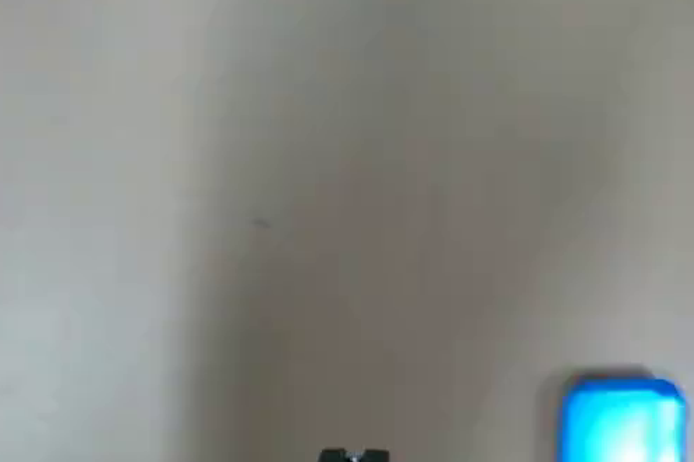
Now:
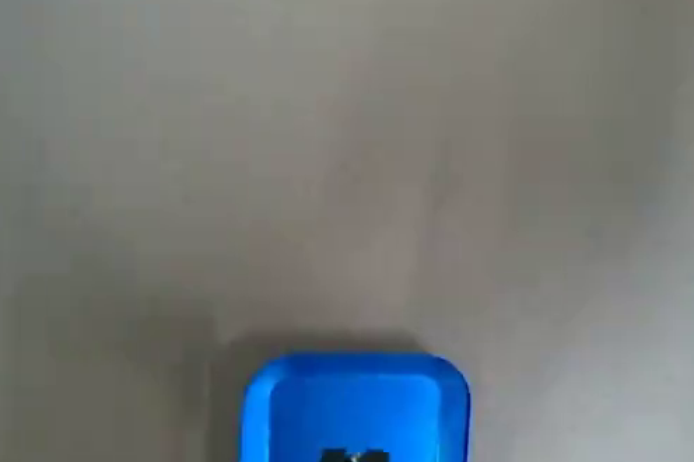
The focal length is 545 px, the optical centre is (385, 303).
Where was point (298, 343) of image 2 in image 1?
[569, 370]
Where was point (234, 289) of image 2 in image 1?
[536, 340]
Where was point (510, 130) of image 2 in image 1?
[684, 240]
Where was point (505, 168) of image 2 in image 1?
[681, 263]
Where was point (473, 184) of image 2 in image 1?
[663, 273]
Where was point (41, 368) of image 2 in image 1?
[439, 389]
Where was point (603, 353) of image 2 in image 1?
out of view
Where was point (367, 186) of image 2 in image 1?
[607, 279]
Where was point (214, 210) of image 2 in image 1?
[527, 297]
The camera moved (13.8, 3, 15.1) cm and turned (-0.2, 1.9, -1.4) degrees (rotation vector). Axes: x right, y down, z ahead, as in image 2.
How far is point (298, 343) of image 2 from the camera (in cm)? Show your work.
In image 1: (569, 370)
Lens distortion: small
Corrected for the turn = (569, 370) rotated by (0.2, -1.9, 1.4) degrees = (547, 372)
Parallax in x = 547 - 298 = 249 px
Pixels from centre = 547 - 385 = 162 px
Depth = (focal length · move right - pixels from centre · move ahead) / parallax = (545 · 13.8 - 162 · 15.1) / 249 = (7521 - 2446.2) / 249 = 5074.8 / 249 = 20.4 cm
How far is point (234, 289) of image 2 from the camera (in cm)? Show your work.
In image 1: (536, 340)
Lens distortion: small
Corrected for the turn = (536, 340) rotated by (0.2, -1.9, 1.4) degrees = (516, 341)
Parallax in x = 516 - 234 = 282 px
Pixels from centre = 516 - 385 = 131 px
Depth = (focal length · move right - pixels from centre · move ahead) / parallax = (545 · 13.8 - 131 · 15.1) / 282 = (7521 - 1978.1) / 282 = 5542.9 / 282 = 19.7 cm
